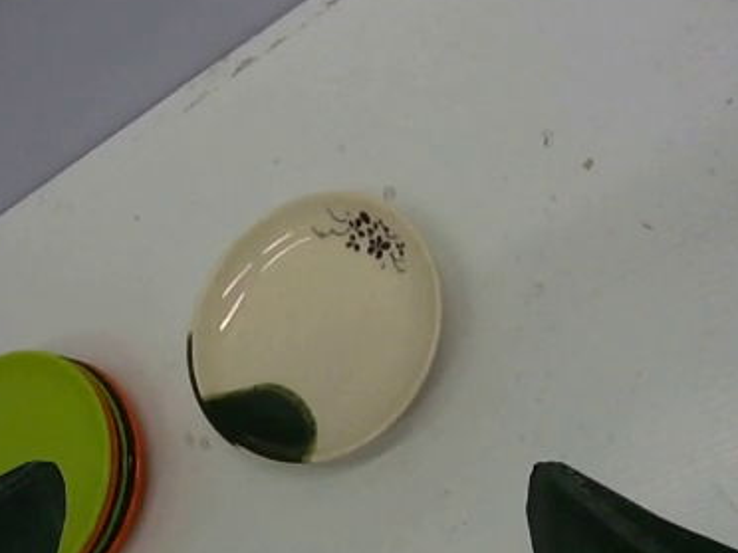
Q: left or right to line up w/ the green plate located at (x=24, y=407)?
A: left
Q: Tell me how much farther the gripper must advance to line up with the beige plate located at (x=314, y=331). Measure in inches. Digits only.
A: 8.7
Q: How far does the hand have to reach forward to get level with the green plate located at (x=24, y=407)? Measure in inches. Digits only.
A: 8.4
